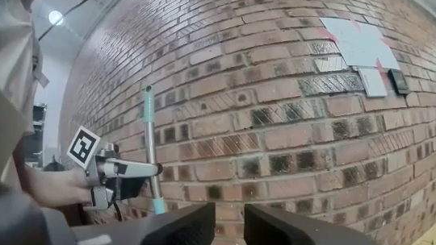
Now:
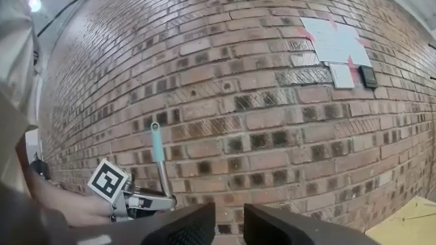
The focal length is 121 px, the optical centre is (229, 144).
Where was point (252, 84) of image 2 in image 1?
[271, 94]
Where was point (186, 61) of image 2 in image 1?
[196, 71]
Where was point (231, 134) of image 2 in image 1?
[246, 155]
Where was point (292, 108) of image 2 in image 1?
[321, 123]
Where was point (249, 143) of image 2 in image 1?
[269, 166]
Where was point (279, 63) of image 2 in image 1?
[303, 69]
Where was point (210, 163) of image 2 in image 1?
[221, 188]
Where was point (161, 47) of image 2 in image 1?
[170, 58]
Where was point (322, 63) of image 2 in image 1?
[350, 67]
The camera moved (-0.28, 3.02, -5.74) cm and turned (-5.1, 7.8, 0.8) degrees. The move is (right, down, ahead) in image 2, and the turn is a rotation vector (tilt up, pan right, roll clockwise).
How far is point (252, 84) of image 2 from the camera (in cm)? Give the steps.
Match in image 1: (271, 94)
Lens distortion: too large to triangulate
Estimated depth ≈ 34.6 cm
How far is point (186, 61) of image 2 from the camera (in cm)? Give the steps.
Match in image 1: (196, 71)
Lens distortion: too large to triangulate
Estimated depth ≈ 36.7 cm
